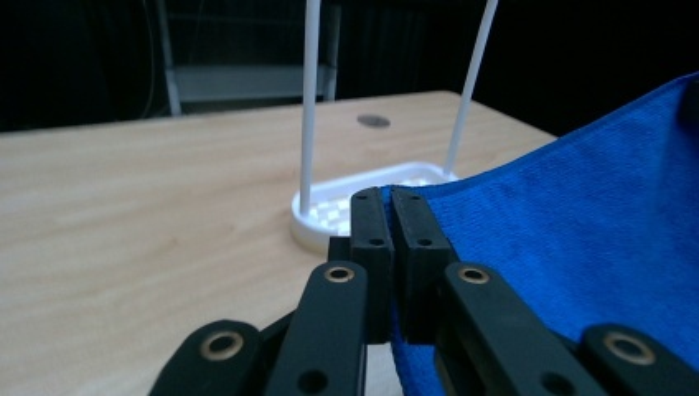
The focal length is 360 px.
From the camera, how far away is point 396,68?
7.356 ft

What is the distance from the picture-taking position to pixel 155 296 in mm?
227

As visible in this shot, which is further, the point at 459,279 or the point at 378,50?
the point at 378,50

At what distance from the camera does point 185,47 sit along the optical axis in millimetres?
1673

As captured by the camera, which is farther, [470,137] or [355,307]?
[470,137]

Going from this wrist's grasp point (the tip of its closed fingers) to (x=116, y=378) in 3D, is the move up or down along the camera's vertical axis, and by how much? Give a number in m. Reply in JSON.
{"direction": "down", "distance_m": 0.085}

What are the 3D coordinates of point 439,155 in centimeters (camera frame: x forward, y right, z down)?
(45.0, 11.2, -5.3)

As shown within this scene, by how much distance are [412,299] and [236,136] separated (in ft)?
1.304

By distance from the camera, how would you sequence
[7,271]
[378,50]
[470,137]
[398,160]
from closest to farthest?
[7,271]
[398,160]
[470,137]
[378,50]

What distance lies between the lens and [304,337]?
0.177 feet

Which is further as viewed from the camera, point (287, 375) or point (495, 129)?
point (495, 129)

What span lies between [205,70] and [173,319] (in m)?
1.553

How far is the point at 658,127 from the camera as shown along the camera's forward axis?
16.6 cm

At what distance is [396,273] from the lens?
0.275 feet

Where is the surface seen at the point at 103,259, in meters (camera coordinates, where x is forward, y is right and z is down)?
(0.246, -0.171, 0.043)

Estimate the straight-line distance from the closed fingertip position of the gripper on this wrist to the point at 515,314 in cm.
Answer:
5.9

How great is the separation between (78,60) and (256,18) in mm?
841

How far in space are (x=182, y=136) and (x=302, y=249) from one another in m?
0.237

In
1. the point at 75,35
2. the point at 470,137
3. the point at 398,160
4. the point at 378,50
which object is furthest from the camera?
the point at 378,50

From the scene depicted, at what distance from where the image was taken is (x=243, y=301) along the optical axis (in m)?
0.232

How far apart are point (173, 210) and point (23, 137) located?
0.215 metres

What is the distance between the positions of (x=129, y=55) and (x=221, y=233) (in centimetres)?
176.7

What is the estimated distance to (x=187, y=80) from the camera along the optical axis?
1.518 meters

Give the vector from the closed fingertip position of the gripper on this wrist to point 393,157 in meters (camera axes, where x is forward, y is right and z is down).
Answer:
(0.318, 0.042, -0.057)

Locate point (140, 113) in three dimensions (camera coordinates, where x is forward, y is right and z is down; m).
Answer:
(1.776, -1.043, -0.426)

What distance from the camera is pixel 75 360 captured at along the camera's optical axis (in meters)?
0.187

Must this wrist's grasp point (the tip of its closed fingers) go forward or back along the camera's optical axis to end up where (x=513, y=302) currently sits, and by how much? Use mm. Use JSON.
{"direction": "back", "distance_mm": 53}
